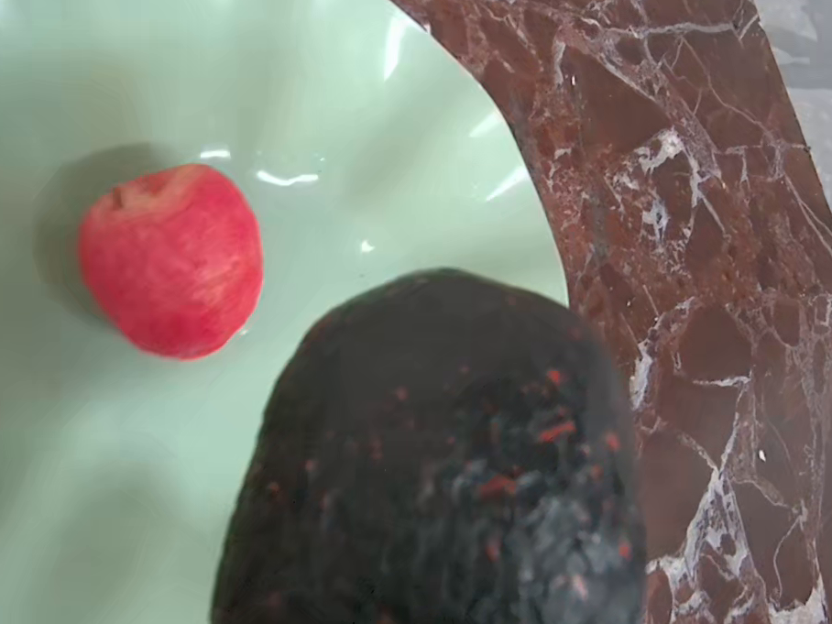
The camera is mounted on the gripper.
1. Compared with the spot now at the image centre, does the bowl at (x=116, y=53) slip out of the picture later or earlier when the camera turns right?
Earlier
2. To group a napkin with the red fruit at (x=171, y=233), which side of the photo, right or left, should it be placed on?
Left
